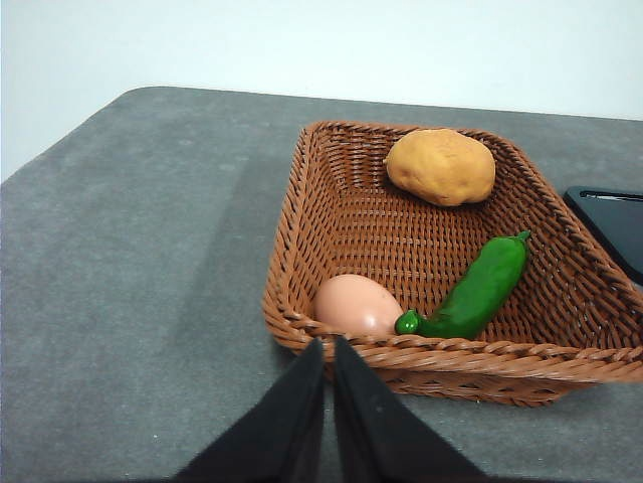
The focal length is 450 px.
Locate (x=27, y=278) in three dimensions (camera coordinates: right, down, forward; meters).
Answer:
(-0.205, 0.025, 0.311)

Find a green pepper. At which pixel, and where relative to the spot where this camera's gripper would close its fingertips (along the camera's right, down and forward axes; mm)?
(473, 292), offset (85, 0, 149)

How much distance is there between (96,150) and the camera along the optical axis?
48.7 centimetres

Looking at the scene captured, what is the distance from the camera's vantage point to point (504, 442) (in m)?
0.23

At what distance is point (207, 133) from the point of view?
55.2cm

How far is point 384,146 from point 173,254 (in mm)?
215

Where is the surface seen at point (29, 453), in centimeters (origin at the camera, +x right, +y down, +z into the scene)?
(-13.9, 9.8, 21.1)

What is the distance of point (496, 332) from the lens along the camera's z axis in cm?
28.6

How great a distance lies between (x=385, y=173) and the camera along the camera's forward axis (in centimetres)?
43.6

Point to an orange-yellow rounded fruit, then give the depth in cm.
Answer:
(439, 165), 37.5 cm

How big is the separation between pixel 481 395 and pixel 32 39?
0.75 meters

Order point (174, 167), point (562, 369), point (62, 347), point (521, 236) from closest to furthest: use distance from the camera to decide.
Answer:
point (562, 369) → point (62, 347) → point (521, 236) → point (174, 167)

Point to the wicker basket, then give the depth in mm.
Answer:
(302, 200), 307 mm

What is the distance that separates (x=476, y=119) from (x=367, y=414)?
66.5 cm

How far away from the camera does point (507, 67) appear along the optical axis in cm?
69.4

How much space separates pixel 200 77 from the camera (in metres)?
0.70

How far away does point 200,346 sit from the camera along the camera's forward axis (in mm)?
272

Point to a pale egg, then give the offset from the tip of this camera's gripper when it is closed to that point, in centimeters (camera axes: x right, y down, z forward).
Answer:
(357, 305), offset (1.4, 0.4, 12.1)

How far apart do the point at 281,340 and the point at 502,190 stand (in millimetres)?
261

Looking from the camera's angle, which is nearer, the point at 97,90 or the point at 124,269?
the point at 124,269

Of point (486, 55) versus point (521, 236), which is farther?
point (486, 55)
